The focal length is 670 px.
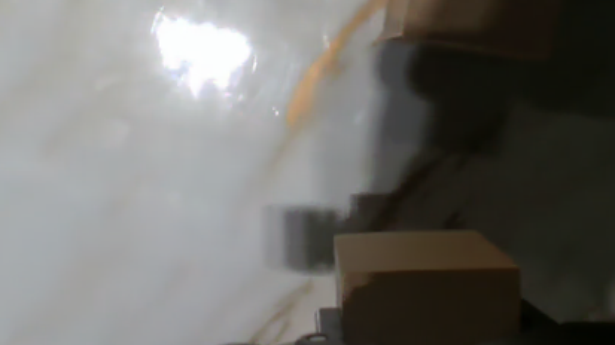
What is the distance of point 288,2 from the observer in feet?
1.02

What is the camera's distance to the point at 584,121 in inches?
12.79

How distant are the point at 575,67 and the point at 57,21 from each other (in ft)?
0.80

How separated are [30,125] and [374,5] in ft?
0.56

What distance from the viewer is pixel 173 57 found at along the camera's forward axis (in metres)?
0.31

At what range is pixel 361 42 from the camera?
31.5 centimetres

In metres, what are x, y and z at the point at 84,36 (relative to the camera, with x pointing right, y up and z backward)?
(-0.103, 0.063, -0.310)

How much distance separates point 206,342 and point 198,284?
0.03 meters

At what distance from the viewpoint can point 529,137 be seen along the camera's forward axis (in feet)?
1.07

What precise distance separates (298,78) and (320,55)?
0.048ft

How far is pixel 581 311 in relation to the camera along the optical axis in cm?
34.1

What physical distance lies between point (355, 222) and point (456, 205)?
0.165 feet

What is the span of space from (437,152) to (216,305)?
5.18 inches

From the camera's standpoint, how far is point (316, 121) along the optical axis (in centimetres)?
32.0

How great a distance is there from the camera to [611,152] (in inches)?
12.91

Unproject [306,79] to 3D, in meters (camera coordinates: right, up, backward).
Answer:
(-0.001, 0.044, -0.317)

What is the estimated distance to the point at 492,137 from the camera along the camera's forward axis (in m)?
0.33

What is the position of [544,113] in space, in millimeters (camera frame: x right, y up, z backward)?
(114, 28, -324)
